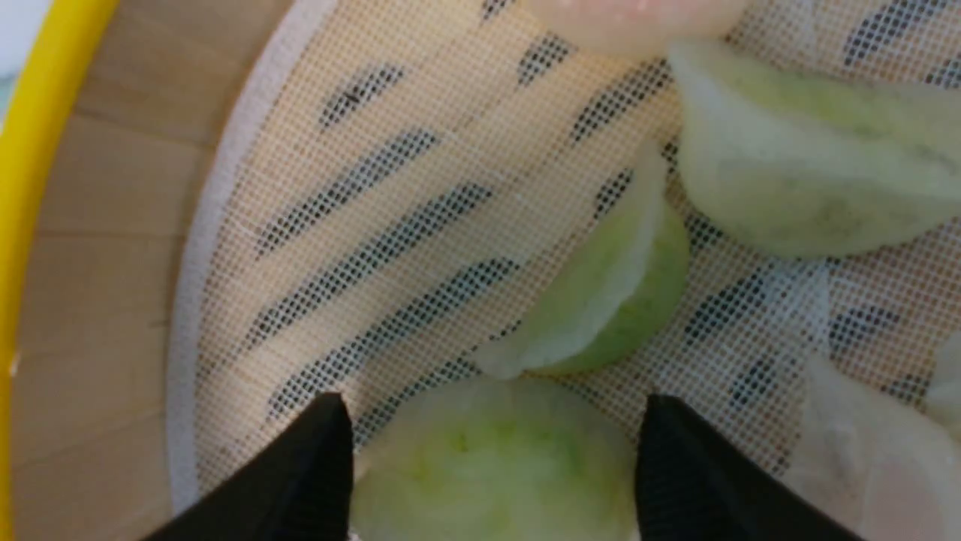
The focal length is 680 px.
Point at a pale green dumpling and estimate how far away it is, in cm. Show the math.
Location: (819, 160)
Edge pixels: (788, 256), (826, 77)
Apparent size = √((826 − 788)² + (256 − 77)²) = 183 px
True size ≈ 2.6 cm
Distance from the camera = focal length × true size / apparent size = 680 × 2.6 / 183 = 9.7 cm
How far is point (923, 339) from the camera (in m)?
0.103
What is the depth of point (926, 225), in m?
0.095
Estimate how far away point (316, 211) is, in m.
0.120
